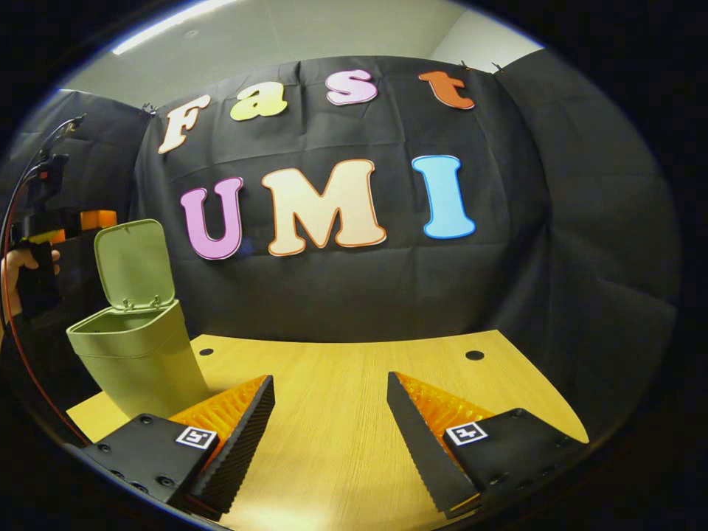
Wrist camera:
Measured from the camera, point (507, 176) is 640 millimeters away.
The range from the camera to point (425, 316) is 700 millimeters.
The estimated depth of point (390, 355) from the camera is 613 millimeters.
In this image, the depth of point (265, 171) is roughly 684 millimeters.
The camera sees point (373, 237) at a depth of 688 millimeters.
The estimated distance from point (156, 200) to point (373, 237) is 926 millimeters.
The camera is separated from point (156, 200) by 706 millimeters.
